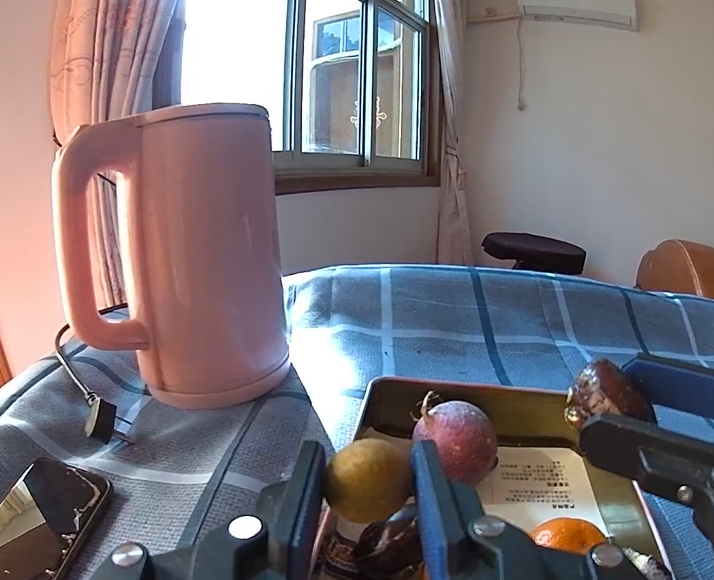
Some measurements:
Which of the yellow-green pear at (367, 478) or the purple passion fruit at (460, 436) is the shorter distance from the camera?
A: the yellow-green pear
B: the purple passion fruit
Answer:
A
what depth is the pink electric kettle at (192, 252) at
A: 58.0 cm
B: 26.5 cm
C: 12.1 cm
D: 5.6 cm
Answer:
B
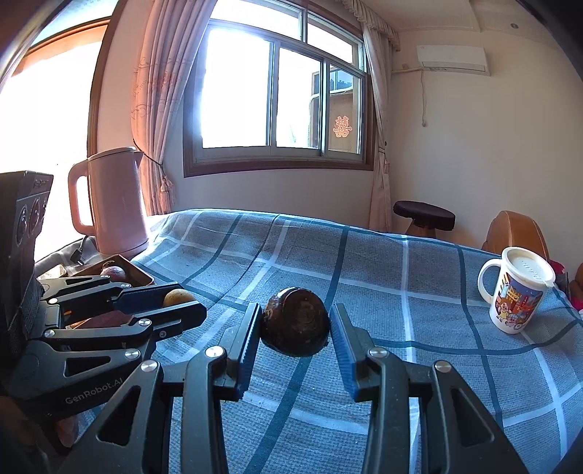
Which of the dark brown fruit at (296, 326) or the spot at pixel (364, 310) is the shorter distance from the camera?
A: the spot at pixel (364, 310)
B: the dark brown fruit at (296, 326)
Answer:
B
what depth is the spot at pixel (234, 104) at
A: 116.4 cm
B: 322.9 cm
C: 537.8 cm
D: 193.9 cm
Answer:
A
